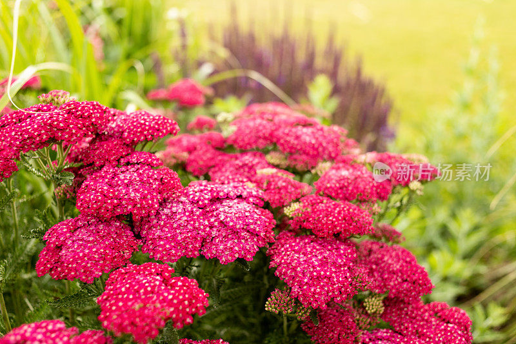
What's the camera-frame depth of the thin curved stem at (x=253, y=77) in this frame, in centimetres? The thin curved stem at (x=253, y=77) is at a depth of 75.4 cm.
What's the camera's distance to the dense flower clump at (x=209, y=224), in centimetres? The distance between the lens and the dense flower clump at (x=209, y=224) is 39.8 cm.
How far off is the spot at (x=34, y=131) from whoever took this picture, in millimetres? The range from the camera to the spot at (x=34, y=131) is 384 mm.
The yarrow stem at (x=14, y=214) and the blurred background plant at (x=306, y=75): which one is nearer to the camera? Between the yarrow stem at (x=14, y=214) and the blurred background plant at (x=306, y=75), the one closer to the camera is the yarrow stem.
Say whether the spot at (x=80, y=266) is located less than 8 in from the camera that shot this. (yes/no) no
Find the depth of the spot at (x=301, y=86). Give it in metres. The range from the camera to the spot at (x=301, y=86) is 0.838 m.
